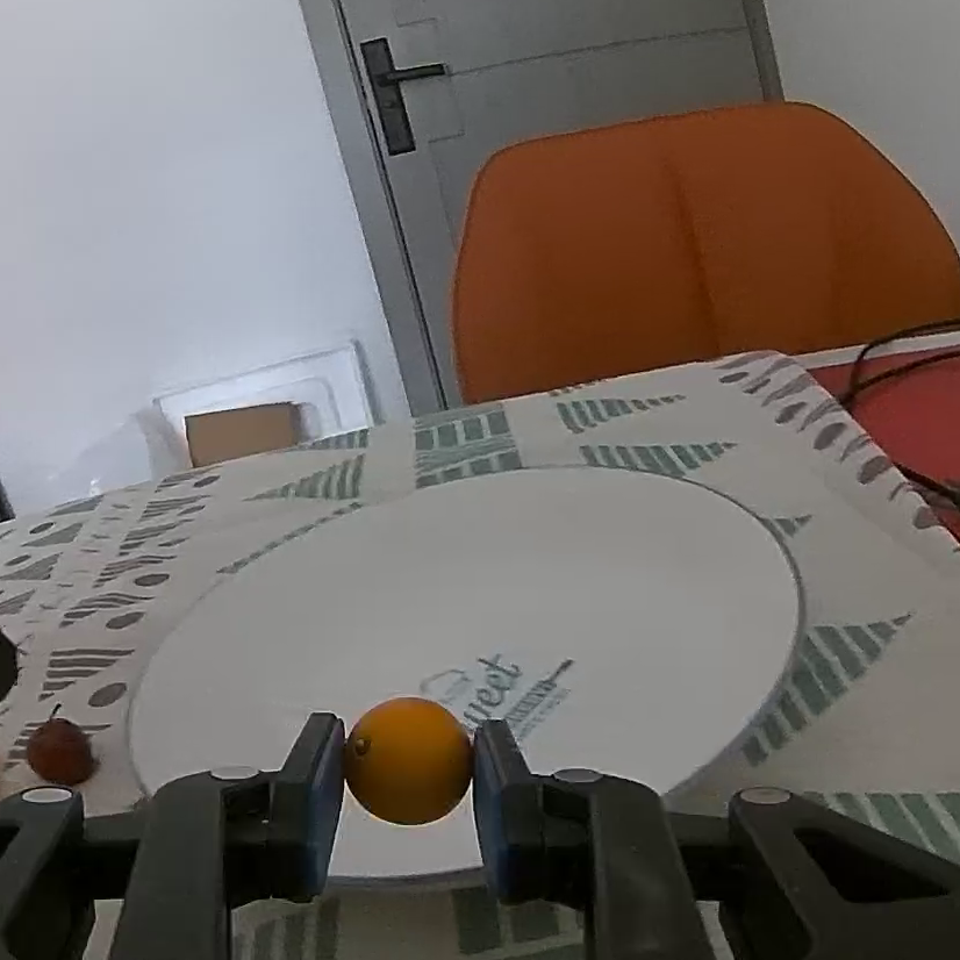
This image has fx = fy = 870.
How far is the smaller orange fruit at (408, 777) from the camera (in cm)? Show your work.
Actual size ≈ 1.9 cm
Opposite edges: (408, 697), (408, 824)
Size in pixels = 824 − 697 = 127 px
Depth = focal length × actual size / size in pixels = 870 × 1.9 / 127 = 13.0 cm
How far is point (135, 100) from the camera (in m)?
1.567
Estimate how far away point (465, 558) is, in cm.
33.4
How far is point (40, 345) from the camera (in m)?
1.800
